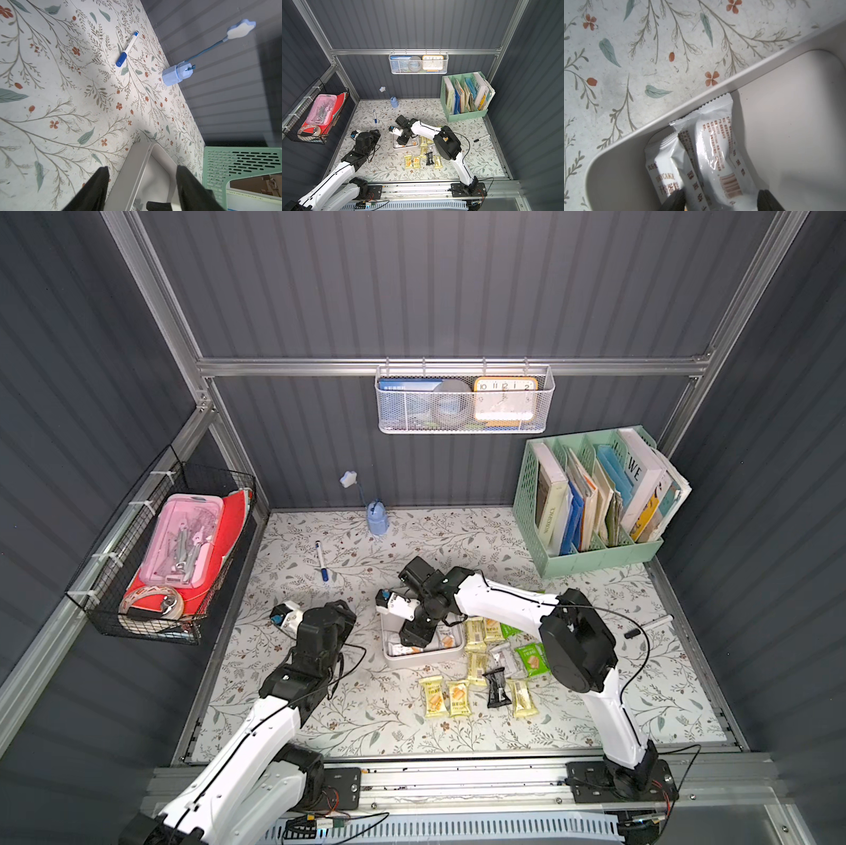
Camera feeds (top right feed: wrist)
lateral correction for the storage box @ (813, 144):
Right.
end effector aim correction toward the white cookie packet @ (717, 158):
Left by 5 mm; up by 18 mm.
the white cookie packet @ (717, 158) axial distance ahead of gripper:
15 mm.
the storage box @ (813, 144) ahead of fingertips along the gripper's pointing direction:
34 mm.
